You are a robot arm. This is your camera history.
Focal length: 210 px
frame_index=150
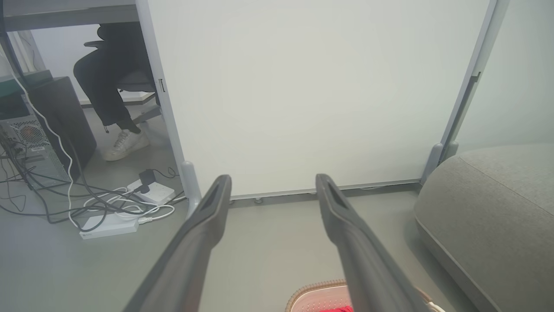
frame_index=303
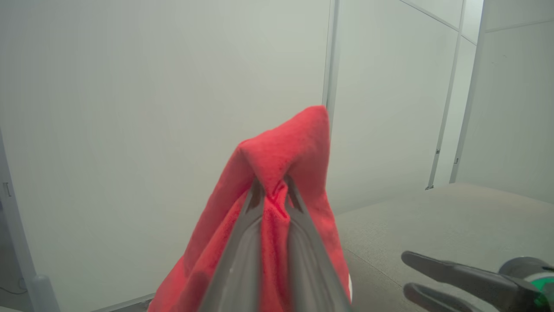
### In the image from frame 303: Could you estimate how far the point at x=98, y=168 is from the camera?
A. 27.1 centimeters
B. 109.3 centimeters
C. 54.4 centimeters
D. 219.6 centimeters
C.

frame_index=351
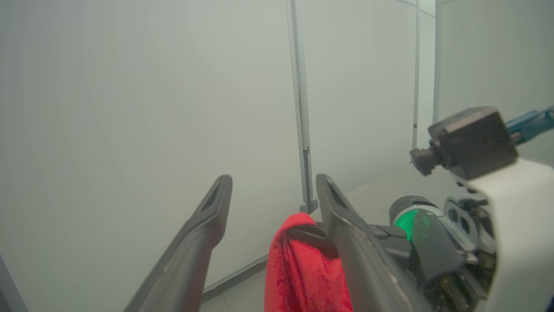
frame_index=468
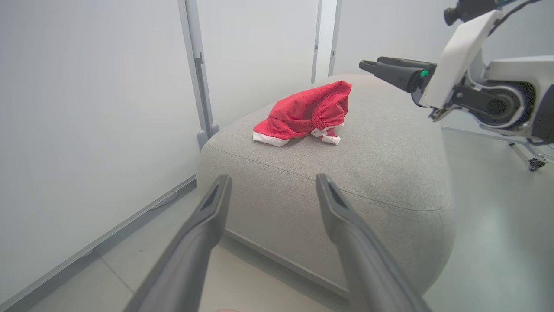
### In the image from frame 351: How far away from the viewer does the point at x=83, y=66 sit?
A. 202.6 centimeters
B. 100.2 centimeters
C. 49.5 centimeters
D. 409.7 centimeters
C.

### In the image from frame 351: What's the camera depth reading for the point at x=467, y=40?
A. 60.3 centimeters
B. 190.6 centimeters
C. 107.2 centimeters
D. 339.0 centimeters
C.

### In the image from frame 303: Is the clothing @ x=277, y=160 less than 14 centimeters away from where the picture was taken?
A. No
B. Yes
B.

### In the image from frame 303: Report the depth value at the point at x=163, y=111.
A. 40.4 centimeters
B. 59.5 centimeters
B.

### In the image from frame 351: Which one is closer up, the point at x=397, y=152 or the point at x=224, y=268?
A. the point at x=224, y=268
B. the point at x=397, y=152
A.

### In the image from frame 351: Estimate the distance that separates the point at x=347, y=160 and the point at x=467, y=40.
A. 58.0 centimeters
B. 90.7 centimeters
B.

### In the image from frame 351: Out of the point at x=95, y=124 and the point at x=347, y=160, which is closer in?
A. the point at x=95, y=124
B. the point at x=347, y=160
A.

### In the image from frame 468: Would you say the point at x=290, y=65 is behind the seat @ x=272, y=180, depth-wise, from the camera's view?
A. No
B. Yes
B.

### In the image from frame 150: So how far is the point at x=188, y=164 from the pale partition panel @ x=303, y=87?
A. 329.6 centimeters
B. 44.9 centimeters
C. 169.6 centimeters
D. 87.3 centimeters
B.

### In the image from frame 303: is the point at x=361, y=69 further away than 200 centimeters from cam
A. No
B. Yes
A.

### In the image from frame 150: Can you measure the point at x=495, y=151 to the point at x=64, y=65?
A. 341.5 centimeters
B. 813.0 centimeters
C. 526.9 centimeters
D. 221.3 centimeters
A.

